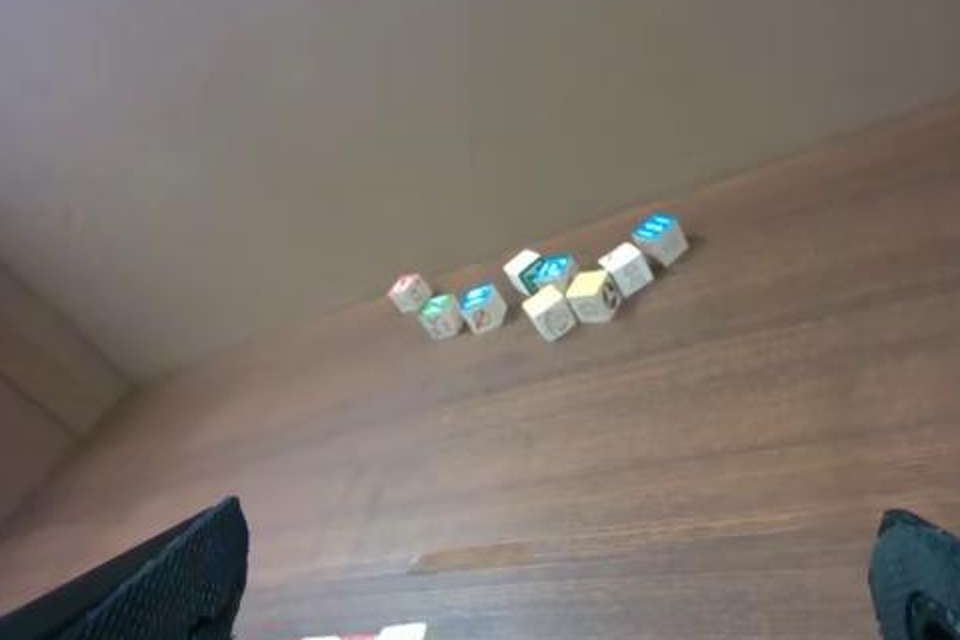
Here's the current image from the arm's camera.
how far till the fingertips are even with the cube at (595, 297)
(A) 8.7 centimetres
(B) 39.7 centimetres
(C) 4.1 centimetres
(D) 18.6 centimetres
B
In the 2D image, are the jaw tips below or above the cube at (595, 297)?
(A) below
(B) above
A
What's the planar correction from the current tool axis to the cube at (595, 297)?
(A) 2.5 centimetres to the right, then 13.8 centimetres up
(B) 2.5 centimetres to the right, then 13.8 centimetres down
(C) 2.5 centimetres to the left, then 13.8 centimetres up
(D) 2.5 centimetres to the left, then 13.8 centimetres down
B
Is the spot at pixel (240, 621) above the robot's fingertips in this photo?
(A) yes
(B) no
B
